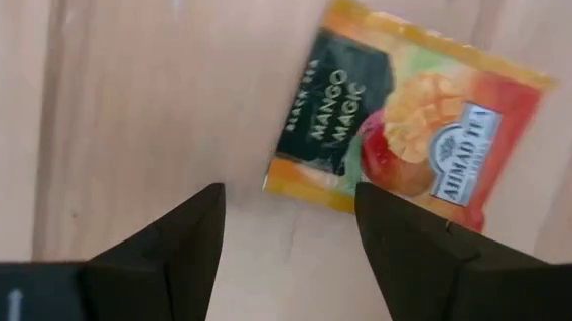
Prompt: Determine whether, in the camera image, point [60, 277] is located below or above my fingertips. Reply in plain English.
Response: Point [60, 277] appears below the fingertips in the camera image.

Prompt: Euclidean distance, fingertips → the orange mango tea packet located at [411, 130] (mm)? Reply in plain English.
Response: Something like 46 mm.

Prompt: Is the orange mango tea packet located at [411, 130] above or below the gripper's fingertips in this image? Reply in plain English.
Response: The orange mango tea packet located at [411, 130] appears above the gripper's fingertips in the image.

